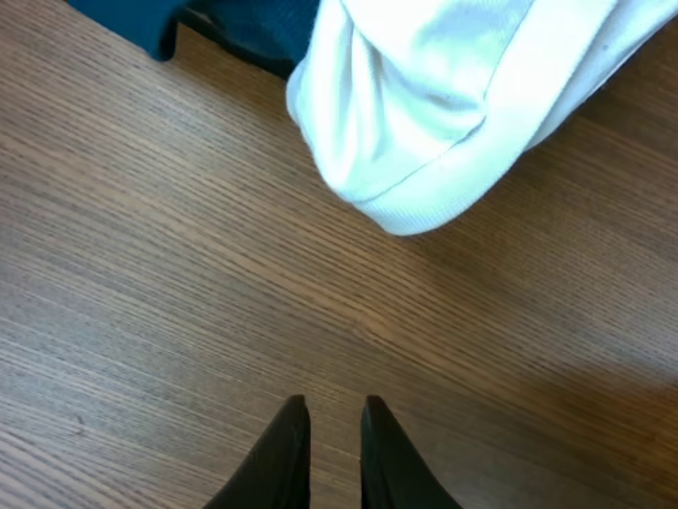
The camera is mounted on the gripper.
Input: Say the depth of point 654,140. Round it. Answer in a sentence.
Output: The distance between the lens and point 654,140 is 21 centimetres.
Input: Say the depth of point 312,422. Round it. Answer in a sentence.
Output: The distance between the lens and point 312,422 is 22 centimetres.
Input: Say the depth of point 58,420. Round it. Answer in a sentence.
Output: The distance between the lens and point 58,420 is 22 centimetres.
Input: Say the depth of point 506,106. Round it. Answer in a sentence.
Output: The distance between the lens and point 506,106 is 9 centimetres.
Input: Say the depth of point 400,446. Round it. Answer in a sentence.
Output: The distance between the lens and point 400,446 is 7 centimetres.
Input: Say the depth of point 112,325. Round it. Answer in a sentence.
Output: The distance between the lens and point 112,325 is 21 centimetres.
